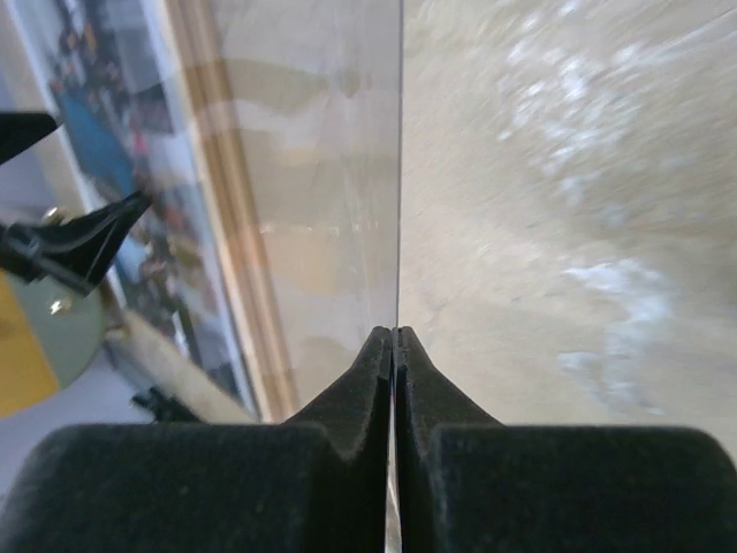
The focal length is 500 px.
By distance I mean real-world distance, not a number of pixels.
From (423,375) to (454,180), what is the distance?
0.330 ft

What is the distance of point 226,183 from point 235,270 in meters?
0.05

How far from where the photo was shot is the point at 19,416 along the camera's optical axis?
77.2 centimetres

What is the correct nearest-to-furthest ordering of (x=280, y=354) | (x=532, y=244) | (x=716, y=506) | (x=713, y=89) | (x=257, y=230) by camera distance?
(x=716, y=506)
(x=713, y=89)
(x=532, y=244)
(x=257, y=230)
(x=280, y=354)

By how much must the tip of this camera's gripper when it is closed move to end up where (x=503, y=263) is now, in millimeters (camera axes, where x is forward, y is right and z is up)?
(32, 42, 23)

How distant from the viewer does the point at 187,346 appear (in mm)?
499

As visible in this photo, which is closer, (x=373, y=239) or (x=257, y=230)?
(x=373, y=239)

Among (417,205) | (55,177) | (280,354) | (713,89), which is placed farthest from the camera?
(55,177)

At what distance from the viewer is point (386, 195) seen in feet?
0.70

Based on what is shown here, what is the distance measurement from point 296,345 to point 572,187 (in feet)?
0.72

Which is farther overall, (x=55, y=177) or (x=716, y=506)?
(x=55, y=177)

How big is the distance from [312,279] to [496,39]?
0.541ft

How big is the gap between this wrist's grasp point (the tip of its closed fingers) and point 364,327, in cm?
11.2

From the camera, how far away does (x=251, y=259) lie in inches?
12.70

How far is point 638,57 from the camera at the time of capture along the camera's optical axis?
12.4 cm

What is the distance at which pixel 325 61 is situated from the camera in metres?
0.21

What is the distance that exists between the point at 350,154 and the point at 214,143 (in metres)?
0.11

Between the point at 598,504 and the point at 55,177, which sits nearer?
the point at 598,504

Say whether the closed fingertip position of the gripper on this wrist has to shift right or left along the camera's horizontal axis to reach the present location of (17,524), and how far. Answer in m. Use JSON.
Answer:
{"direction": "left", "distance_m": 0.029}

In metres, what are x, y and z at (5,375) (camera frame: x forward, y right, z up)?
(0.597, -0.420, -0.114)

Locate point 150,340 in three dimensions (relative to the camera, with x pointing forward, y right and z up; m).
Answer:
(0.602, -0.256, -0.075)

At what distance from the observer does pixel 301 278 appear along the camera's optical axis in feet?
0.95

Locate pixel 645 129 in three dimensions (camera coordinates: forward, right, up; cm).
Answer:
(12.9, 7.4, 3.9)

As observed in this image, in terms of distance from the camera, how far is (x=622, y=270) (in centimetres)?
14.8

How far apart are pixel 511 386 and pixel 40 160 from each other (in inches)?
26.66

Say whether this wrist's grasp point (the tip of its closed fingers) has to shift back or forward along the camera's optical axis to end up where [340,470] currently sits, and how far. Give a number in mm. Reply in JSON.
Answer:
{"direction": "back", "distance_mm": 106}

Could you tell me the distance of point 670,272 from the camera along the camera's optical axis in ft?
0.45
